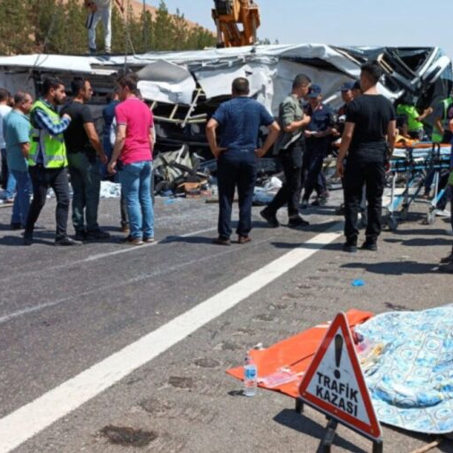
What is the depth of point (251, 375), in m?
3.900
